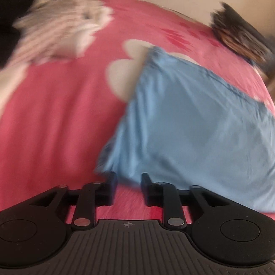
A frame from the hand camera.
### Which is nearest the camera out of the surface at (208, 20) and the pink blanket at (54, 127)?
The pink blanket at (54, 127)

### The surface at (123, 109) — depth, in cm? Round it.
About 21 centimetres

### Guess how far the light blue garment at (202, 127) is from the lens. Measure in cm. Round it.
About 24 centimetres

### What's the distance to the surface at (150, 108) from the camera position, in cm? Round it.
About 22 centimetres

### The surface at (56, 97) or the surface at (79, 56), farther from camera?
The surface at (79, 56)

### 10 centimetres: is the surface at (70, 187) farther than that from the camera? (Y/N)
Y

### Range to the surface at (104, 154), in cm? Round it.
About 17 centimetres

